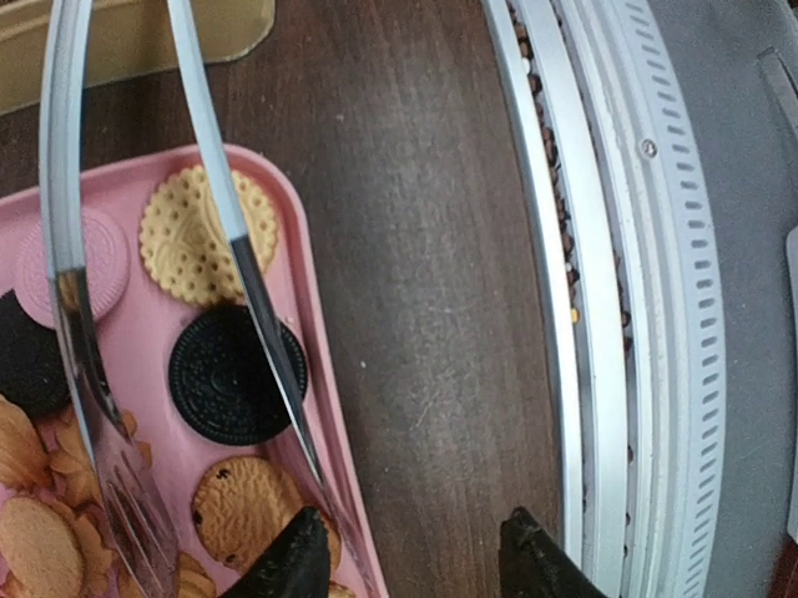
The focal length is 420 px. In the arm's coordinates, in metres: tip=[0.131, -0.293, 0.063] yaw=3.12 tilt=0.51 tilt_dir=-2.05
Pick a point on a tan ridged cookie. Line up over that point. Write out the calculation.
Tan ridged cookie: at (247, 498)
Spot straight below the gripper: (376, 458)
Gap right in the picture ≈ -0.047 m
Gap up in the picture ≈ -0.009 m
Picture right, in the arm's axes = (cos(yaw), sin(yaw)) = (cos(3.12), sin(3.12)) = (-1.000, 0.022)
Picture up, in the arm's axes = (-sin(yaw), cos(yaw)) = (-0.022, -1.000)
Move = gap right * picture right + gap up * picture up = -0.047 * (-1.000, 0.022) + (-0.009) * (-0.022, -1.000) = (0.047, 0.008) m
Goal = tip + move = (0.131, -0.293) + (0.047, 0.008) = (0.178, -0.285) m
Distance to move = sqrt(0.047^2 + 0.008^2) = 0.048 m
Lined up already (within 0.02 m)? 0.048 >= 0.02, so no
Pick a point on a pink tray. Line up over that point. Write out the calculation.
Pink tray: at (117, 189)
Spot straight below the gripper: (376, 458)
Gap right in the picture ≈ -0.095 m
Gap up in the picture ≈ 0.096 m
Picture right, in the arm's axes = (cos(yaw), sin(yaw)) = (cos(3.12), sin(3.12)) = (-1.000, 0.022)
Picture up, in the arm's axes = (-sin(yaw), cos(yaw)) = (-0.022, -1.000)
Move = gap right * picture right + gap up * picture up = -0.095 * (-1.000, 0.022) + 0.096 * (-0.022, -1.000) = (0.093, -0.098) m
Goal = tip + move = (0.131, -0.293) + (0.093, -0.098) = (0.224, -0.391) m
Distance to move = sqrt(0.093^2 + (-0.098)^2) = 0.135 m
Lined up already (within 0.02 m)? 0.135 >= 0.02, so no
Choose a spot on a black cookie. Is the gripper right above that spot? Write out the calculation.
Black cookie: at (226, 393)
Spot straight below the gripper: (376, 458)
Gap right in the picture ≈ -0.052 m
Gap up in the picture ≈ 0.028 m
Picture right, in the arm's axes = (cos(yaw), sin(yaw)) = (cos(3.12), sin(3.12)) = (-1.000, 0.022)
Picture up, in the arm's axes = (-sin(yaw), cos(yaw)) = (-0.022, -1.000)
Move = gap right * picture right + gap up * picture up = -0.052 * (-1.000, 0.022) + 0.028 * (-0.022, -1.000) = (0.051, -0.029) m
Goal = tip + move = (0.131, -0.293) + (0.051, -0.029) = (0.182, -0.322) m
Distance to move = sqrt(0.051^2 + (-0.029)^2) = 0.059 m
Lined up (within 0.02 m)? 0.059 >= 0.02, so no
